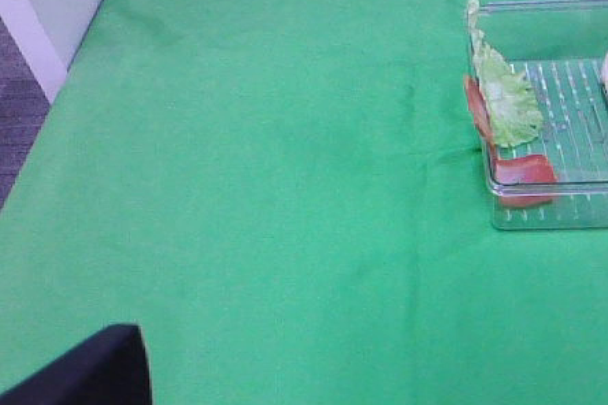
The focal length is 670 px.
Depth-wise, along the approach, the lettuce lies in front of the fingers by 40.7 centimeters.
